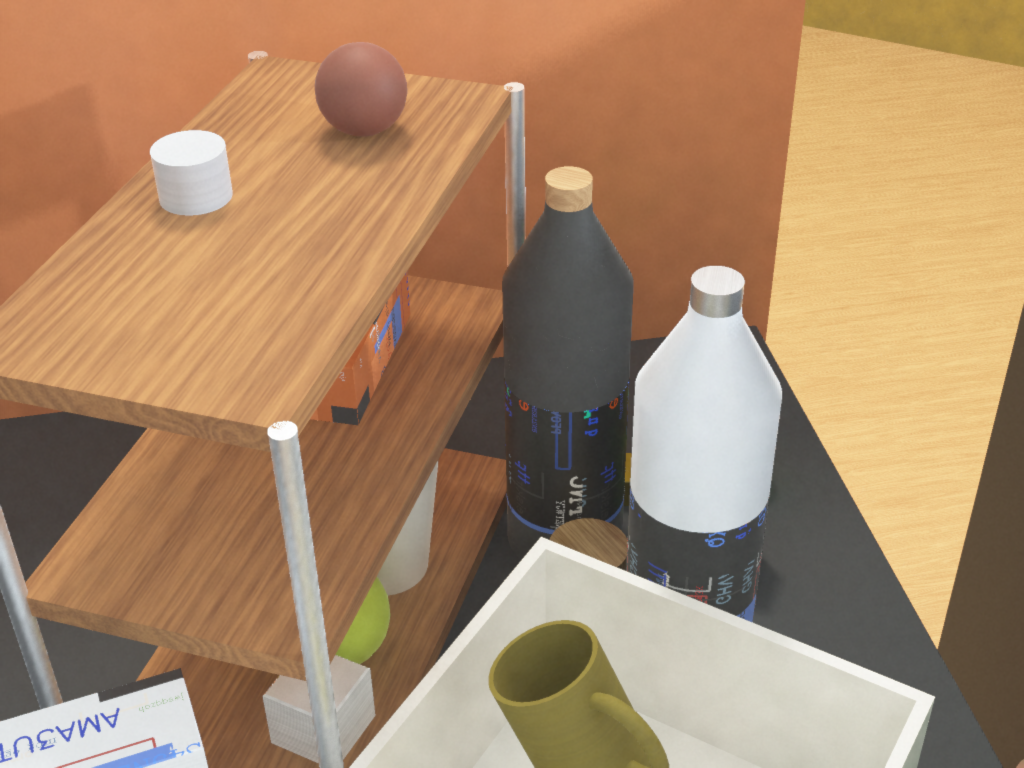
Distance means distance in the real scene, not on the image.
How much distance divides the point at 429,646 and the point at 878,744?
0.310 m

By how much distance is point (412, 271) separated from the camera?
1206 mm

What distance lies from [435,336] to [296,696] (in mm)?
265

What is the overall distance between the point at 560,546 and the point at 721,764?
0.176m

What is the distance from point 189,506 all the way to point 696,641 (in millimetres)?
322

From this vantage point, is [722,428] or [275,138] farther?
[275,138]

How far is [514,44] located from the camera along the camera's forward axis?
109.8 centimetres

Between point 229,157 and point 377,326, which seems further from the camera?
point 377,326

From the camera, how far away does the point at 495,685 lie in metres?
0.791

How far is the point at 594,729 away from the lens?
772 millimetres

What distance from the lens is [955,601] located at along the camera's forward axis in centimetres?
162.1

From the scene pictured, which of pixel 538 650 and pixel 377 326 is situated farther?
pixel 377 326

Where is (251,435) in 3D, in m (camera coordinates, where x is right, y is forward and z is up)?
(-0.123, 0.673, -0.024)

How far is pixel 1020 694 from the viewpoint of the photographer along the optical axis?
1.492 metres

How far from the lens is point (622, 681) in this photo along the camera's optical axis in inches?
37.34

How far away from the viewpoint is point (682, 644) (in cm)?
89.6

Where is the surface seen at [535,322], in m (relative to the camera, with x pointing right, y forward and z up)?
(0.015, 0.930, 0.040)

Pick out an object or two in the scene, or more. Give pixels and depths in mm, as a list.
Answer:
- cylinder [191,172]: 801 mm
- ball [360,89]: 850 mm
